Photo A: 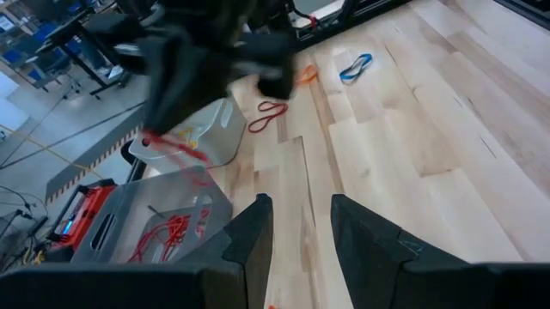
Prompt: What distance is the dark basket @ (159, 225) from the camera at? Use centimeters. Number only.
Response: 45.8

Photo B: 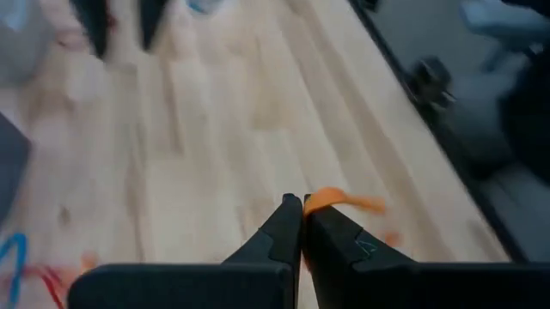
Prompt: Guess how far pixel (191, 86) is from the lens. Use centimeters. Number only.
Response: 37.6

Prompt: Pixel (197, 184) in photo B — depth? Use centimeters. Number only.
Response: 31.4

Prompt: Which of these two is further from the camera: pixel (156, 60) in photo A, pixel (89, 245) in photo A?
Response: pixel (89, 245) in photo A

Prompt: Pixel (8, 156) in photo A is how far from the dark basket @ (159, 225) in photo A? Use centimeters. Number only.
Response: 568.8

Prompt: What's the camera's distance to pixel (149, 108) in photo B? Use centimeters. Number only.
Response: 35.4

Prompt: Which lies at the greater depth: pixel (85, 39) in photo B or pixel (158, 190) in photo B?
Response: pixel (85, 39) in photo B

